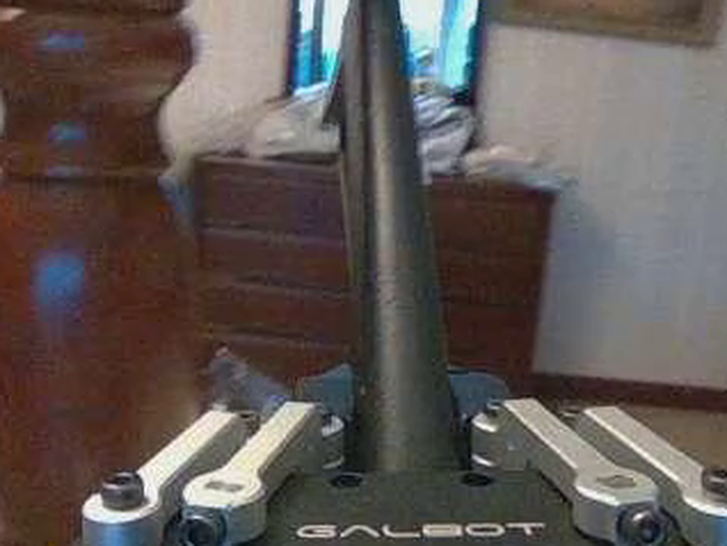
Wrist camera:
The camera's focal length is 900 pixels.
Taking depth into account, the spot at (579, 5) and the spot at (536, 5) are 16 cm apart.
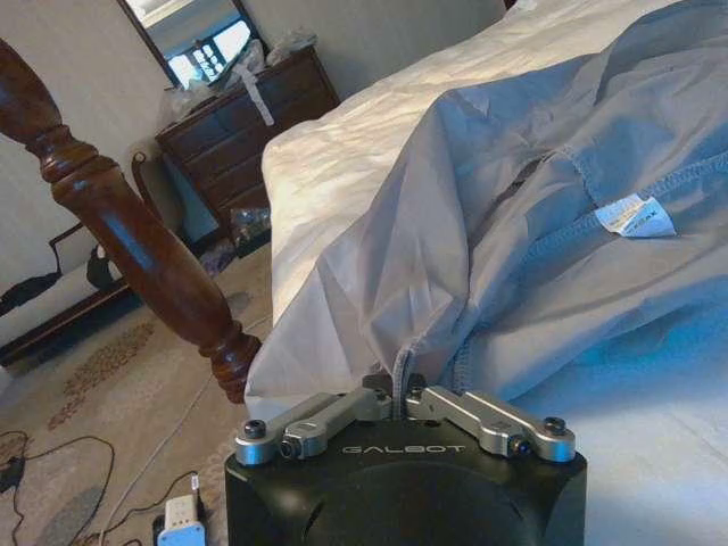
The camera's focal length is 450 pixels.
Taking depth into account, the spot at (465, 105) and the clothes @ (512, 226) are 17 cm apart.
